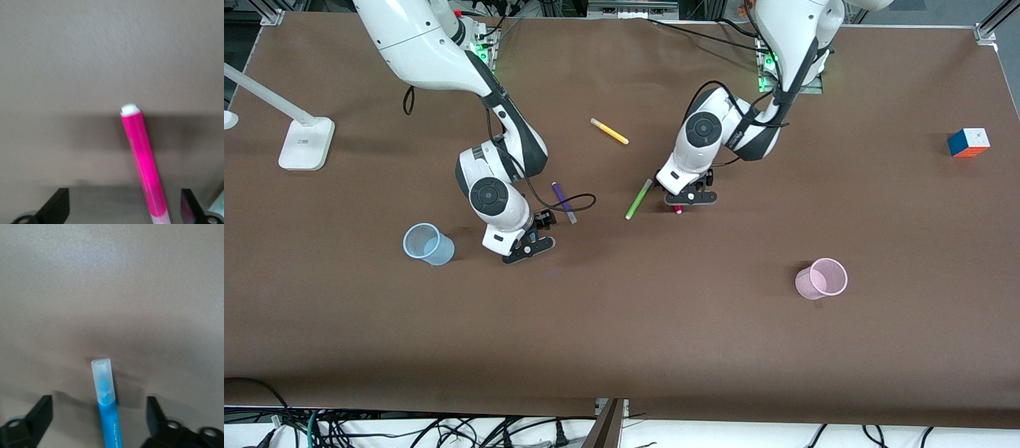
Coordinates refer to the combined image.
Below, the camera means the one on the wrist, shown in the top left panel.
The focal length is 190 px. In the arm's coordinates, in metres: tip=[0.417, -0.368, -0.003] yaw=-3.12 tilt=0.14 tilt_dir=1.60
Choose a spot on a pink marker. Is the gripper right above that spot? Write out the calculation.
Pink marker: at (145, 168)
Spot straight below the gripper: (125, 193)
Offset right in the image ≈ 0.018 m
Offset up in the image ≈ 0.026 m
Image right, in the arm's axes = (cos(yaw), sin(yaw)) = (cos(-3.12), sin(-3.12)) = (-1.000, -0.022)
Image up, in the arm's axes = (-sin(yaw), cos(yaw)) = (0.022, -1.000)
Move = offset right * image right + offset up * image up = 0.018 * (-1.000, -0.022) + 0.026 * (0.022, -1.000) = (-0.017, -0.026) m
Goal = tip + move = (0.417, -0.368) + (-0.017, -0.026) = (0.400, -0.394) m
Distance to move = sqrt((-0.017)^2 + (-0.026)^2) = 0.031 m
Lined up (within 0.02 m)? 0.031 >= 0.02, so no
